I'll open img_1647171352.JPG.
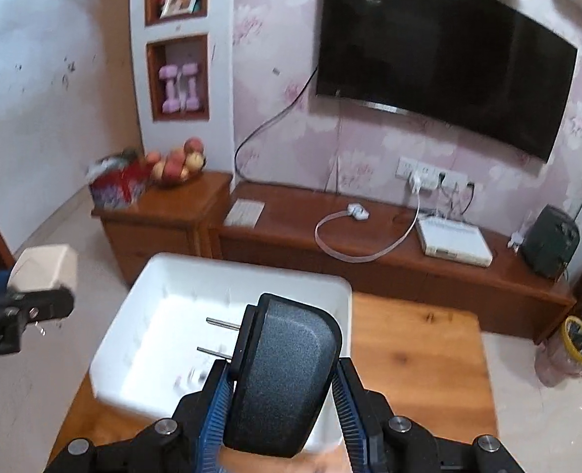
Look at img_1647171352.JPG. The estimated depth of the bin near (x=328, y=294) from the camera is 44 centimeters.
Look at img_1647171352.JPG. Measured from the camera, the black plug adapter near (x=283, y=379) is 9 centimeters away.
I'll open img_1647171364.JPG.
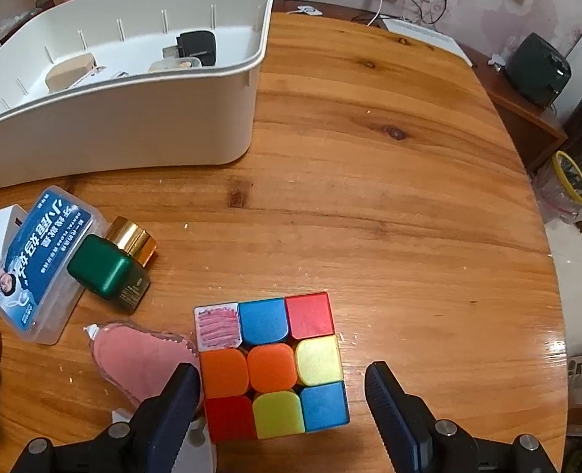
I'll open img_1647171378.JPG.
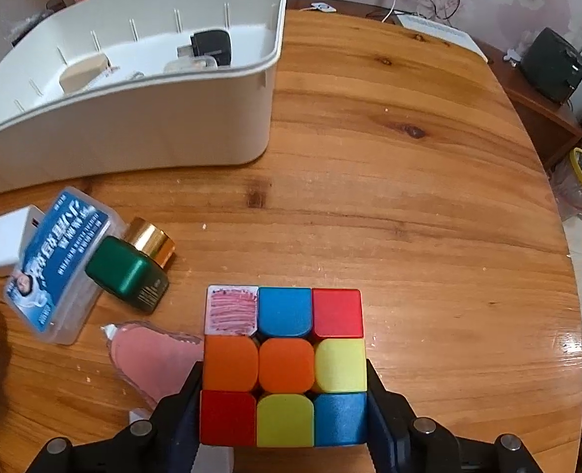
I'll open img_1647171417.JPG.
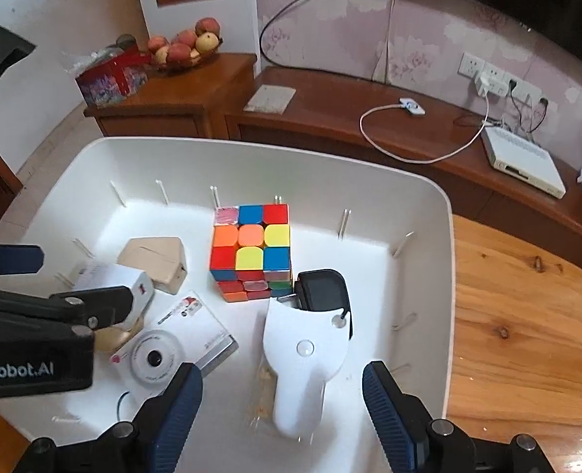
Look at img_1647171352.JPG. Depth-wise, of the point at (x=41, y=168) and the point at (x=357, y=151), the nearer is the point at (x=357, y=151).
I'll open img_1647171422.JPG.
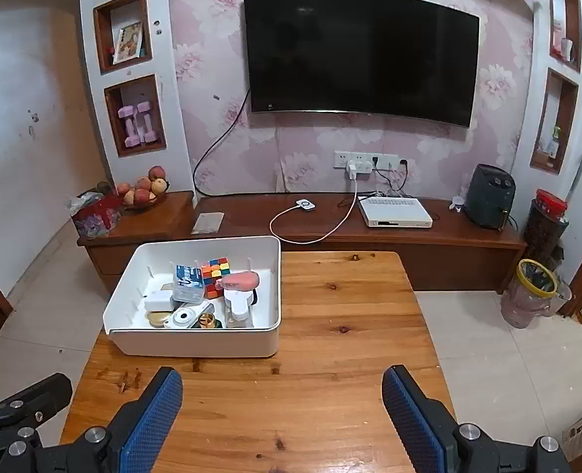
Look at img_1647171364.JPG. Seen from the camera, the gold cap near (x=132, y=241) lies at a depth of 14 centimeters.
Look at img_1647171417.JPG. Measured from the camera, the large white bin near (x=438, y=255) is 18 centimeters away.
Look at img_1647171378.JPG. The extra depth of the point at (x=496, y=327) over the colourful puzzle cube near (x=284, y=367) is 7 centimeters.
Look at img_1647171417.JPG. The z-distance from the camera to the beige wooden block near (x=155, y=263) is 23 centimeters.
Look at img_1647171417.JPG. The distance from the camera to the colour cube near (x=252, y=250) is 20 centimeters.
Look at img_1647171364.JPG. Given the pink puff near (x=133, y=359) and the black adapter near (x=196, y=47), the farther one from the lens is the black adapter.
